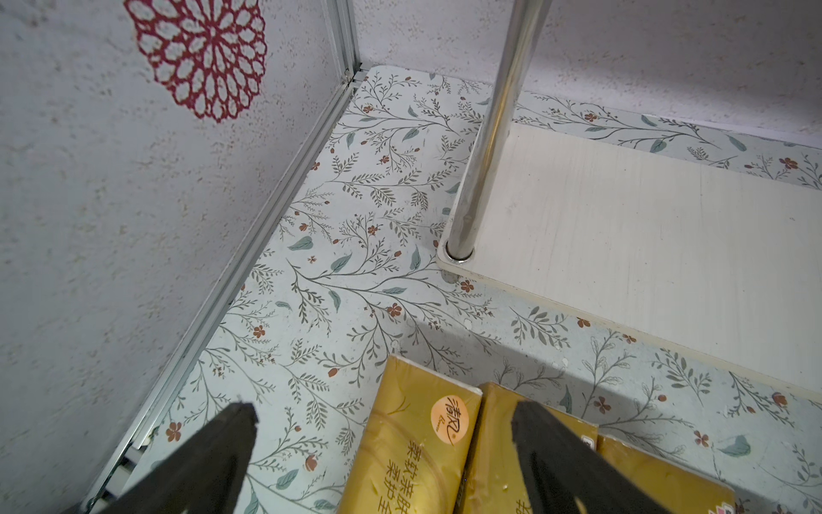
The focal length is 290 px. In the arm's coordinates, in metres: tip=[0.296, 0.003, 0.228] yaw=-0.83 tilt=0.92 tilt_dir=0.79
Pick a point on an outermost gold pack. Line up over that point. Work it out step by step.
Outermost gold pack: at (409, 461)
Going straight down, the gripper lands at: (404, 409)
Error right in the image ≈ 0.003 m
Error up in the image ≈ -0.032 m
Image right, in the arm's axes = (cos(yaw), sin(yaw)) = (cos(-0.83), sin(-0.83)) = (0.675, -0.738)
Image up, in the arm's axes = (-sin(yaw), cos(yaw)) = (0.738, 0.675)
Move = error right × image right + error up × image up = 0.003 × (0.675, -0.738) + (-0.032) × (0.738, 0.675) = (-0.022, -0.024) m
Goal = tip + move = (0.296, 0.003) + (-0.022, -0.024) = (0.274, -0.021) m
Length of the move = √((-0.022)² + (-0.024)²) = 0.033 m
Already lined up (within 0.02 m)? 0.033 ≥ 0.02, so no
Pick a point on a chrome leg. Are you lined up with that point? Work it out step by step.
Chrome leg: at (466, 215)
Going straight down, the gripper lands at: (404, 409)
Error right in the image ≈ 0.052 m
Error up in the image ≈ 0.127 m
Image right, in the arm's axes = (cos(yaw), sin(yaw)) = (cos(-0.83), sin(-0.83)) = (0.675, -0.738)
Image up, in the arm's axes = (-sin(yaw), cos(yaw)) = (0.738, 0.675)
Move = error right × image right + error up × image up = 0.052 × (0.675, -0.738) + 0.127 × (0.738, 0.675) = (0.129, 0.047) m
Goal = tip + move = (0.296, 0.003) + (0.129, 0.047) = (0.425, 0.050) m
Length of the move = √(0.129² + 0.047²) = 0.137 m
Lined up (within 0.02 m)? 0.137 ≥ 0.02, so no
